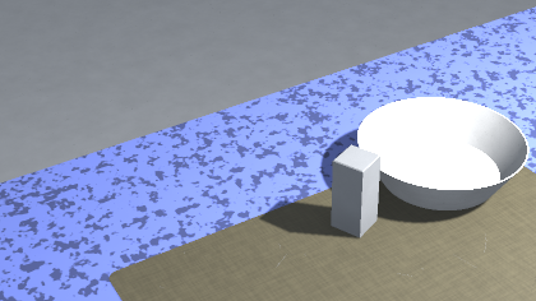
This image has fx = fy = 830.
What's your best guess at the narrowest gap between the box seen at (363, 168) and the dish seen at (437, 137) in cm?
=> 1.5 centimetres
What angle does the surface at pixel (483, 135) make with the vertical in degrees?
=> 30 deg
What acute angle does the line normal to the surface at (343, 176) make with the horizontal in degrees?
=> 0 deg
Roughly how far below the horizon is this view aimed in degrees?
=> 34 deg
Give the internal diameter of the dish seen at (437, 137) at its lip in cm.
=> 14.4 centimetres
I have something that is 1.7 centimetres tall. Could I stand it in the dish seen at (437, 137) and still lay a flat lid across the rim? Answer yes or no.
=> yes
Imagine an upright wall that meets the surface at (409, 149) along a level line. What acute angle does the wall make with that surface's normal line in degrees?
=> 0 deg
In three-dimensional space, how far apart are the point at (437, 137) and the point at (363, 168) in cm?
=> 17.0 centimetres
